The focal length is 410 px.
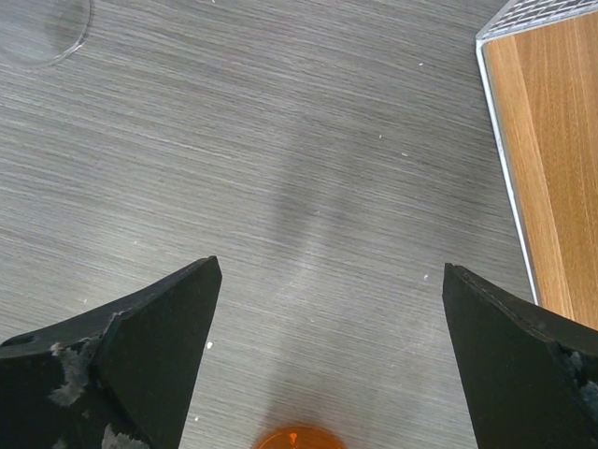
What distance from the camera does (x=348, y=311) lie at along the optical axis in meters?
0.30

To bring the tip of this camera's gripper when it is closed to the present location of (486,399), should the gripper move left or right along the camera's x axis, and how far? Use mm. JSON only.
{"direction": "right", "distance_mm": 39}

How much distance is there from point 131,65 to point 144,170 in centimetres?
7.7

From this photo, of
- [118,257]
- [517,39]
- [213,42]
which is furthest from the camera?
[118,257]

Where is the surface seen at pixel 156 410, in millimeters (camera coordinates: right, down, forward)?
(-36, 47, 105)

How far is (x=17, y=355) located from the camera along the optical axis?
65mm

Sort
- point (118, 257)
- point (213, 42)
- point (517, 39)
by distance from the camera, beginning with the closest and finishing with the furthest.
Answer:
1. point (517, 39)
2. point (213, 42)
3. point (118, 257)

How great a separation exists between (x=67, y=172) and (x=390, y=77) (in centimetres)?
25.1

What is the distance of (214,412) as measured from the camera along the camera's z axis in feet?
1.06

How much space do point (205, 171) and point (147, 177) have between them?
0.04m

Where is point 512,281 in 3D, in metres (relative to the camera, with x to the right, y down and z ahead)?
(0.159, 0.042, 0.285)

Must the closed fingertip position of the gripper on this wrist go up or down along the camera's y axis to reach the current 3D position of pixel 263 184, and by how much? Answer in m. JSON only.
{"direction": "up", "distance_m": 0.047}

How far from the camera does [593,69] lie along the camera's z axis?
0.831 feet

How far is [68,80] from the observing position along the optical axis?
314 millimetres

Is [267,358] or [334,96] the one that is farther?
[267,358]

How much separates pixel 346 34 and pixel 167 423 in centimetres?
26.5

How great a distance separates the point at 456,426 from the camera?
11.86 inches

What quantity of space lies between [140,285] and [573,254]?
32.0 cm

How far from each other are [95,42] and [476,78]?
0.909 feet

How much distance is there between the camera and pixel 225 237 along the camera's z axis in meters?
0.31

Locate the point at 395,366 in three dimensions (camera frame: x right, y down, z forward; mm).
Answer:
(74, 108, 303)

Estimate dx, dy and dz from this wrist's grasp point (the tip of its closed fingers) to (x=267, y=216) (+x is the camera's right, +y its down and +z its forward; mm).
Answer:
(-34, -23, 156)

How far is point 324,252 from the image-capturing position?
302 millimetres

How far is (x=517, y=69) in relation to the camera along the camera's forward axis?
0.26 metres

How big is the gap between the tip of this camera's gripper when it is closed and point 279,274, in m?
0.16

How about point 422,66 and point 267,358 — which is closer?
point 422,66
